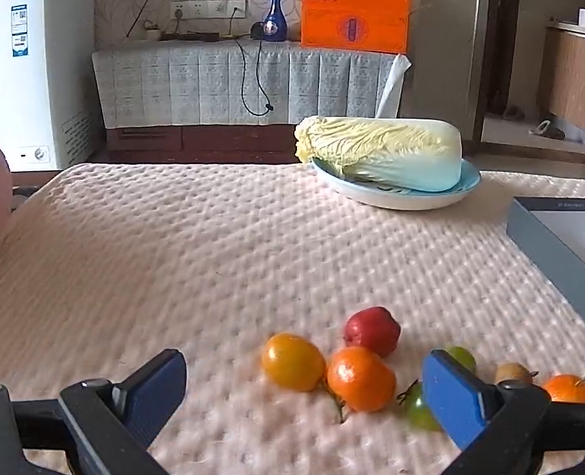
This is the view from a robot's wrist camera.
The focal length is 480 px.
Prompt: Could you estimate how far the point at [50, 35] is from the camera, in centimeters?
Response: 147.2 centimeters

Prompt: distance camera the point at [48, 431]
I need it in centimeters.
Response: 8.6 centimeters

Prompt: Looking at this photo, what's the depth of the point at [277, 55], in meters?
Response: 1.710 meters

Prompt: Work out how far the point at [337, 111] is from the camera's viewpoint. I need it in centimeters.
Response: 181.8 centimeters

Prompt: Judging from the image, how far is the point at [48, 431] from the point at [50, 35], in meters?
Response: 1.788 meters

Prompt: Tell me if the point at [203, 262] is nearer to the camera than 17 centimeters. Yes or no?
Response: no

